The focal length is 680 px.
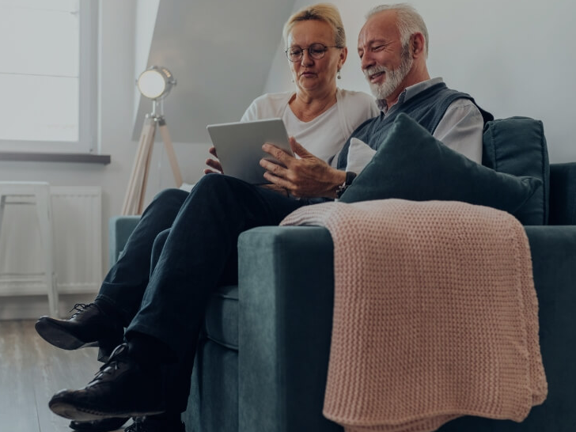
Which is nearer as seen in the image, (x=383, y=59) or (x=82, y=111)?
(x=383, y=59)

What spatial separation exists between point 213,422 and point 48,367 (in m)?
1.35

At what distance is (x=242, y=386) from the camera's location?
1.26m

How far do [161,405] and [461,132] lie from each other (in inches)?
38.5

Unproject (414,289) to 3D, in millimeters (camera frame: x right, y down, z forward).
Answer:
(215, 126, 1161)

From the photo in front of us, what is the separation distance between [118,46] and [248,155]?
2396 millimetres

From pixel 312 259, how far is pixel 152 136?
244cm

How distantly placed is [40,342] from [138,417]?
1765mm

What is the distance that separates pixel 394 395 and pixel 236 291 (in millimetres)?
420

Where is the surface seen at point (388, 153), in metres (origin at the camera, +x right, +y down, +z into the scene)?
(0.20, -0.12, 1.34)

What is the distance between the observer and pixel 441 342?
3.88ft

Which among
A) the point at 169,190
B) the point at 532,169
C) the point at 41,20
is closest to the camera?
the point at 532,169

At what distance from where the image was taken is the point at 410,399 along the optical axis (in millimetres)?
1140

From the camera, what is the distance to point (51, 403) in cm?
125

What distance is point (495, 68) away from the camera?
6.82ft

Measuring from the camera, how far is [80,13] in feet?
12.7

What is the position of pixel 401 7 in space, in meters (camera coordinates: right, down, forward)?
(0.35, -0.64, 2.08)

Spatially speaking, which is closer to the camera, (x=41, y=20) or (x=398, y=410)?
(x=398, y=410)

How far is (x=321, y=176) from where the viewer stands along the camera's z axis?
1.61 m

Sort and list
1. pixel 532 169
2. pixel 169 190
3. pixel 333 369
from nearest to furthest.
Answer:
pixel 333 369 → pixel 532 169 → pixel 169 190

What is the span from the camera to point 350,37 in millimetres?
2927

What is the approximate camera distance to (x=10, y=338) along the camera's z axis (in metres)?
3.14

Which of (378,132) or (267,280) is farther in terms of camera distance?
(378,132)
